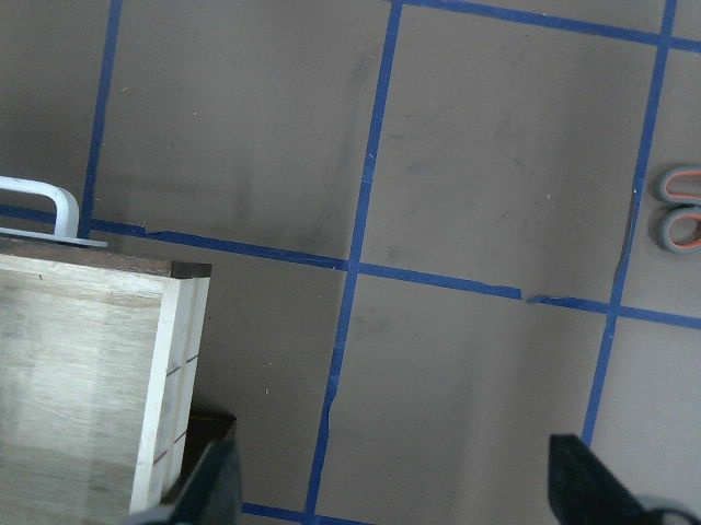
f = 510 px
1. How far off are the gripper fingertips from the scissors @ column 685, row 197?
16 in.
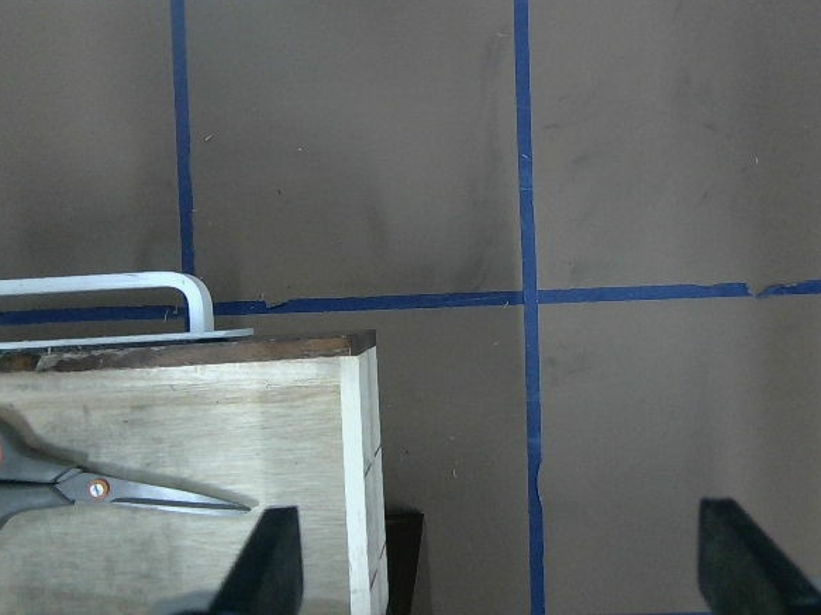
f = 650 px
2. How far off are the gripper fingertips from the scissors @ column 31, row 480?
12 in.
